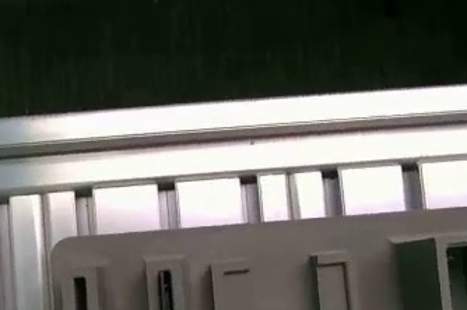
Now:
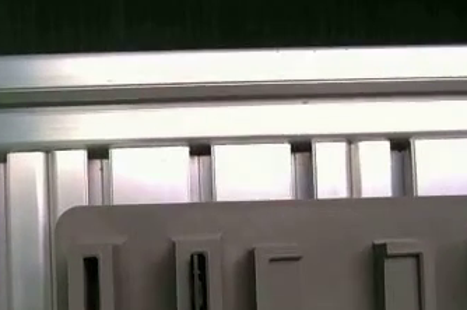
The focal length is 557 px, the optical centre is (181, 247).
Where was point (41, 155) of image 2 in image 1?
[37, 197]
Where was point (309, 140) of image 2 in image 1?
[255, 174]
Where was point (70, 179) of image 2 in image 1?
[61, 215]
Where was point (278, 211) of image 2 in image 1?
[229, 233]
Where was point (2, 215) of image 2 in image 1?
[7, 247]
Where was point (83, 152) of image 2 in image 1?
[71, 193]
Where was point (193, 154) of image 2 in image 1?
[161, 189]
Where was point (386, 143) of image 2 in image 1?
[318, 173]
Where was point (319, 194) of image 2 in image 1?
[265, 218]
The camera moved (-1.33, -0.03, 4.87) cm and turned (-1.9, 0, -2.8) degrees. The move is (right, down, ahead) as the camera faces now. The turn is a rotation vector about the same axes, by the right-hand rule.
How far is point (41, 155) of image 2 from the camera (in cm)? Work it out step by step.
Match in image 1: (37, 197)
Lens distortion: small
Without the rotation = (37, 197) rotated by (1.9, 0, 2.8) degrees = (40, 171)
Shift in y = 171 - 155 = 16 px
Pixels from centre = 171 - 247 = -76 px
Depth = (focal length · move down - pixels from centre · move ahead) / shift = (557 · (-0.03) - (-76) · 4.87) / 16 = (-16.71 - (-370.12)) / 16 = 353.41 / 16 = 22.1 cm
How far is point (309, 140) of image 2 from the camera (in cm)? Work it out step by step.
Match in image 1: (255, 174)
Lens distortion: small
Without the rotation = (255, 174) rotated by (1.9, 0, 2.8) degrees = (259, 159)
Shift in x = 259 - 309 = -50 px
Pixels from centre = 259 - 181 = 78 px
Depth = (focal length · move right - pixels from centre · move ahead) / shift = (557 · (-1.33) - 78 · 4.87) / (-50) = (-740.81 - 379.86) / (-50) = -1120.67 / (-50) = 22.4 cm
